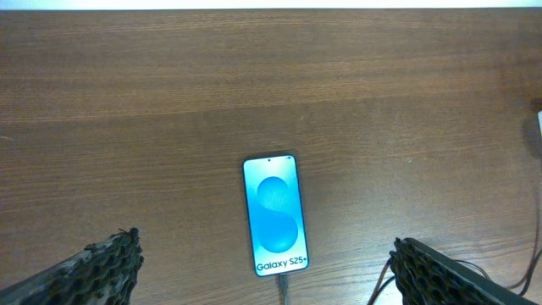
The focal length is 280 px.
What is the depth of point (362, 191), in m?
0.411
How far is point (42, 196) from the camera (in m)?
0.335
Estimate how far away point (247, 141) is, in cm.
38.7
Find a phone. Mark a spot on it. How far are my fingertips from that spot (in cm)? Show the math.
Where the fingertips would meet: at (268, 250), depth ≈ 9.5 cm
Phone: at (269, 173), depth ≈ 37.8 cm
Ahead = object depth − fingertip depth = 37.8 − 9.5 = 28.3 cm
Right of the fingertips ≈ -0.2 cm
Down from the fingertips ≈ -0.6 cm
Straight-line distance = √(ahead² + right² + down²) = √(28.3² + (-0.2)² + (-0.6)²) = 28.3 cm
